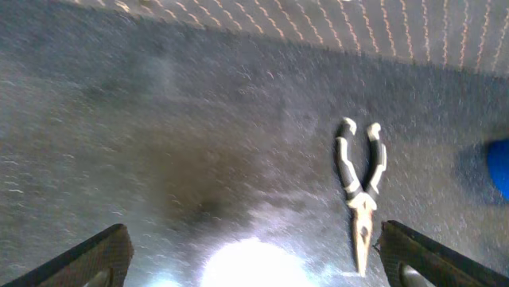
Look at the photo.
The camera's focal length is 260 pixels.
[request] With pixel columns counted from the left edge, is the blue tape roll at <499, 147>'s column minus the centre column positive or negative?
[reply] positive
[request] To widen the gap between the pliers at <361, 198> and the blue tape roll at <499, 147> by nudging only the blue tape roll at <499, 147>, which side of the blue tape roll at <499, 147> do you touch, right or left, in the camera's view?
[reply] left
[request] Swiping the pliers at <361, 198> away from the gripper: left or right, from the camera's view?
[reply] right
